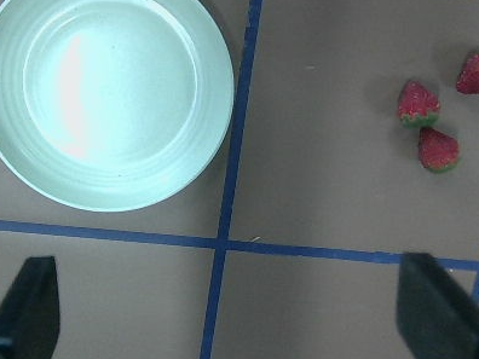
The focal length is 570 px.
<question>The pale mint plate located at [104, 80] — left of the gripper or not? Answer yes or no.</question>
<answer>Yes</answer>
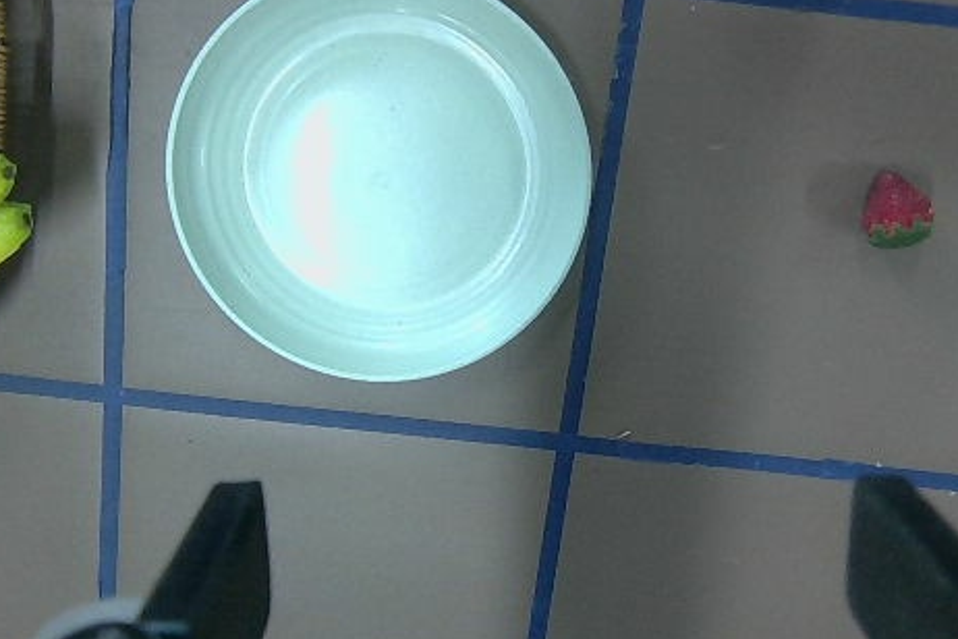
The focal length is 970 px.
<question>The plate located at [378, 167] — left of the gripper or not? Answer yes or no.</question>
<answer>Yes</answer>
